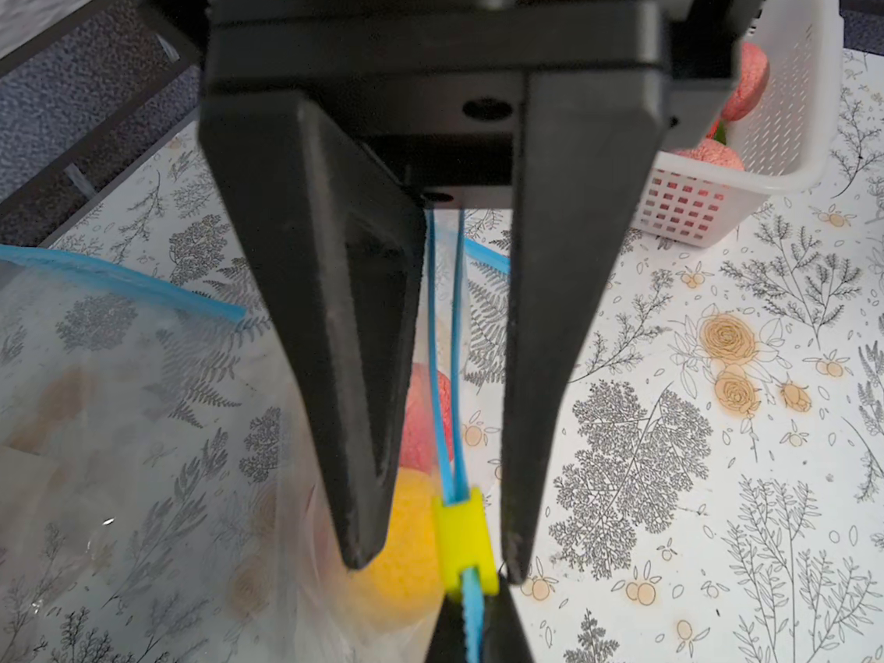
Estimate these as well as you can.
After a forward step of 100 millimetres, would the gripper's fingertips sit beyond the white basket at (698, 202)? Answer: No.
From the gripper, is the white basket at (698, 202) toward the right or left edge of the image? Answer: right
